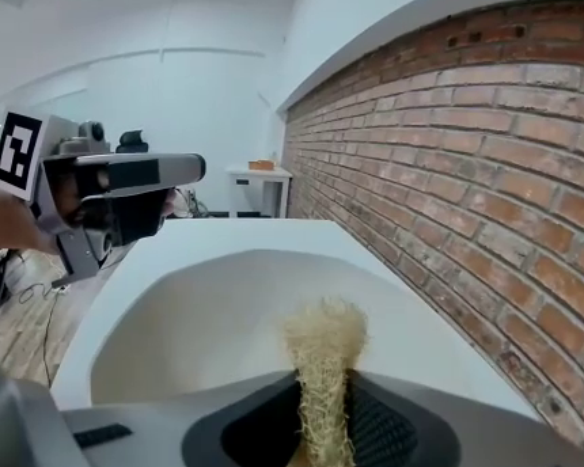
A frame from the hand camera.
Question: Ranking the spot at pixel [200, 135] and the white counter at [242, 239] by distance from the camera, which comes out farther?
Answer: The spot at pixel [200, 135]

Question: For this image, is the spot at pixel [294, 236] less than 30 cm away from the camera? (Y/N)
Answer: N

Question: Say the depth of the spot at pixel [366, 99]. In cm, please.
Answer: 79.1 cm

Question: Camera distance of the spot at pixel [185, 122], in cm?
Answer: 241.5 cm

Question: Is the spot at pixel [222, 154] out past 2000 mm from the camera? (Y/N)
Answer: Y

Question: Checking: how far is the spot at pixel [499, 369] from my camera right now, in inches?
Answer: 8.9 in

